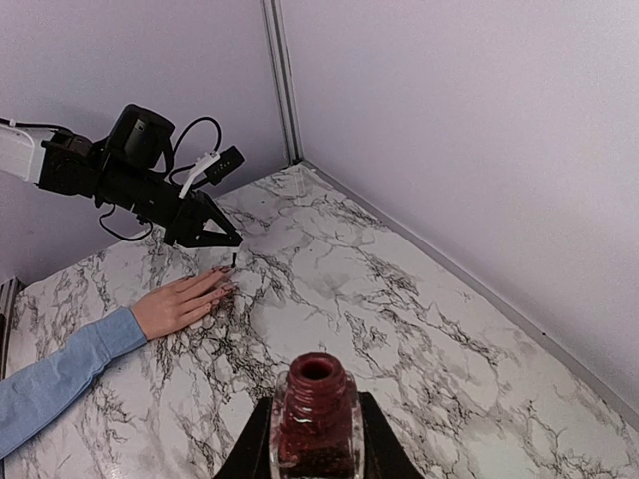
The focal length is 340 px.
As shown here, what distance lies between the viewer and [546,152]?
0.294 m

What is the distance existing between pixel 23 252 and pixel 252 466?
803 millimetres

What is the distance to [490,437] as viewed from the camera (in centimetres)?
28.0

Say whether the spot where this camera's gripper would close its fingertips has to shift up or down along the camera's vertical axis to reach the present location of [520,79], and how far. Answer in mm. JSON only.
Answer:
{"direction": "up", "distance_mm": 214}

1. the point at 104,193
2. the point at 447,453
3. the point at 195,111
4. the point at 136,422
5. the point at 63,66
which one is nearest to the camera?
the point at 447,453

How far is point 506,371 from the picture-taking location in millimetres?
334

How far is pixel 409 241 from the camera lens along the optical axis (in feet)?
1.743

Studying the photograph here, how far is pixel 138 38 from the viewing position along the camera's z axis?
0.517 m

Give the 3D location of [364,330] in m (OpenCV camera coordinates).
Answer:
(0.067, 0.116, 0.411)

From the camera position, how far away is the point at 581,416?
0.265 meters

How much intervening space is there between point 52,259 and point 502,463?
34.26 inches

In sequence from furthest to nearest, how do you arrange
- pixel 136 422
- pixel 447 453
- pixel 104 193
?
1. pixel 104 193
2. pixel 136 422
3. pixel 447 453

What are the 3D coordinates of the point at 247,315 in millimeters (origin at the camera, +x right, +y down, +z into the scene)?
(-86, 106, 451)

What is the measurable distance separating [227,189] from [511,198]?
0.601 m

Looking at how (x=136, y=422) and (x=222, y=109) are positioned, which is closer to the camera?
(x=136, y=422)

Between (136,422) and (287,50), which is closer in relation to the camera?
(136,422)

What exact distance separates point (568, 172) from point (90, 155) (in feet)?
1.761

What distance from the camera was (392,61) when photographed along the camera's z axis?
0.433 m

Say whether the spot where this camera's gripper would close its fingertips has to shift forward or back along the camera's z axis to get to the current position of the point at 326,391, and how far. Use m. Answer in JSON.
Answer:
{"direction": "back", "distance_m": 0.019}

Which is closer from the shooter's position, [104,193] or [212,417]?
[212,417]

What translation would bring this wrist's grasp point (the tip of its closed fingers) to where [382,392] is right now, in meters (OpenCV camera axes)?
(0.077, 0.118, 0.251)

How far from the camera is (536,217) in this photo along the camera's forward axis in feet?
1.104

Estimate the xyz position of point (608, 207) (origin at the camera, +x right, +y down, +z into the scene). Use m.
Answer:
(0.291, -0.029, 0.248)

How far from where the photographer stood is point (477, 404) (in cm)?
31.2

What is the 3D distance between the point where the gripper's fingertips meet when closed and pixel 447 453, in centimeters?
28.1

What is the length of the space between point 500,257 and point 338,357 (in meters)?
0.247

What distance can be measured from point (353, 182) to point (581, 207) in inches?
17.26
